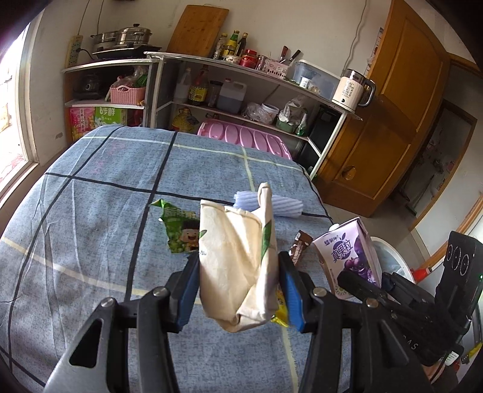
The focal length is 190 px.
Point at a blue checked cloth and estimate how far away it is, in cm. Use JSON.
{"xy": [91, 217], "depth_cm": 18.9}
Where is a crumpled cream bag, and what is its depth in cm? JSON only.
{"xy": [239, 256], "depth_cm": 9.9}
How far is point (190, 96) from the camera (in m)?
1.010
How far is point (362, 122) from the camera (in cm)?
91.4
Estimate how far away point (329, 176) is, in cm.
121.9
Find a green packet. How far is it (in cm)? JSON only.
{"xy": [180, 229], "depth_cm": 20.9}
